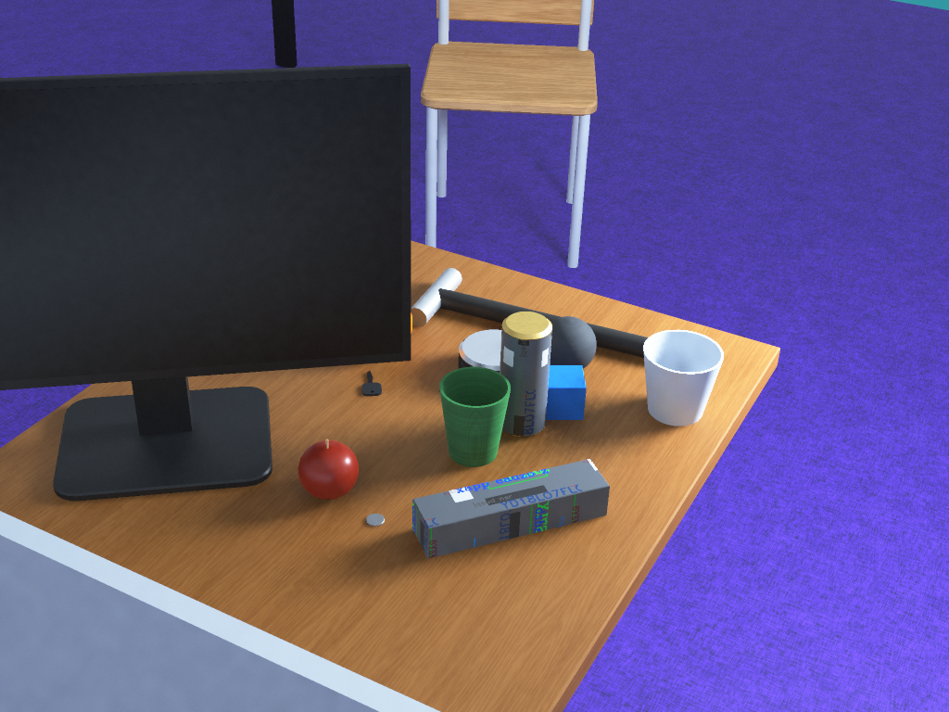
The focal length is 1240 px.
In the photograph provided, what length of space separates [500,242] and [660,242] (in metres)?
0.44

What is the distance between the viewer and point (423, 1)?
202.02 inches

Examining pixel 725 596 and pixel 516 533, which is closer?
pixel 516 533

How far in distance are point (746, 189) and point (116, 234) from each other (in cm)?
282.6

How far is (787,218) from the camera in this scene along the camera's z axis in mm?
3582

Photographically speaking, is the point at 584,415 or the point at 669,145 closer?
the point at 584,415

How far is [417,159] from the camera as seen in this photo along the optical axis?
3845 millimetres

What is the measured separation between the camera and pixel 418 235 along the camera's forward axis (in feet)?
11.28

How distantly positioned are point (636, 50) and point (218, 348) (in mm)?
3730

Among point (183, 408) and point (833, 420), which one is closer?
point (183, 408)

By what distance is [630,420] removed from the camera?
1390 millimetres

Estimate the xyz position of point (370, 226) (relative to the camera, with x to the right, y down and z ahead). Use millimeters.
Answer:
(-103, -127, 1224)

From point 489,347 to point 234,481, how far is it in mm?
344

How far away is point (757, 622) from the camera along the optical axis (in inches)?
88.35

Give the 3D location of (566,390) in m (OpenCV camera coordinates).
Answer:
(0.101, 0.038, 1.364)

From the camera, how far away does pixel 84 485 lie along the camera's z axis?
1256 mm

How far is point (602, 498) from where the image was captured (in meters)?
1.24
